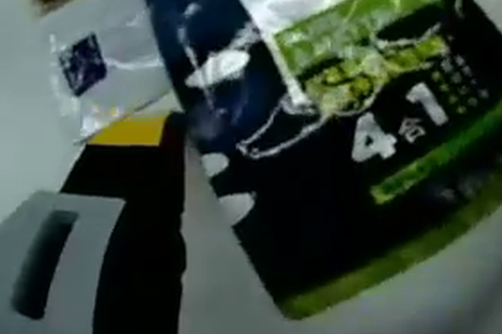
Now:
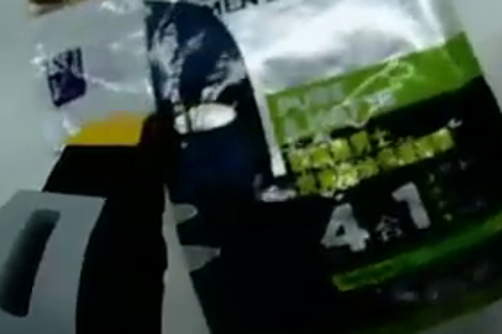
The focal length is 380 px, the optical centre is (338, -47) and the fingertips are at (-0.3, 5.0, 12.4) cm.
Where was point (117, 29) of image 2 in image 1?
[128, 10]
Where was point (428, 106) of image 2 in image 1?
[417, 17]
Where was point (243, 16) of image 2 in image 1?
out of view
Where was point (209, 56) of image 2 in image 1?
[213, 12]
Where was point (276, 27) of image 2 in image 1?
out of view
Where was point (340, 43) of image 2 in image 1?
out of view
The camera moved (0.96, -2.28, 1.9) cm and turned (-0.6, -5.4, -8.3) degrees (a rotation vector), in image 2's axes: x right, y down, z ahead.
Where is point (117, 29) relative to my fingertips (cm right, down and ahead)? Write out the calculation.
Match in image 1: (128, 10)
Lens distortion: too large to triangulate
Estimated depth ≈ 13.8 cm
Right of the camera ≈ -9.4 cm
Down from the camera ≈ 3.2 cm
Offset = (right, down, depth) - fingertips = (-9.4, 3.2, 13.8) - (-0.3, 5.0, 12.4) = (-9.1, -1.8, 1.4) cm
Between the fingers? no
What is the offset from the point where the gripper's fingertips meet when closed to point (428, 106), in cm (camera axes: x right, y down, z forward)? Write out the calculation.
Match in image 1: (417, 17)
Lens distortion: too large to triangulate
Estimated depth ≈ 11.7 cm
Right of the camera ≈ 3.0 cm
Down from the camera ≈ 5.1 cm
Offset = (right, down, depth) - fingertips = (3.0, 5.1, 11.7) - (-0.3, 5.0, 12.4) = (3.3, 0.1, -0.7) cm
Between the fingers? maybe
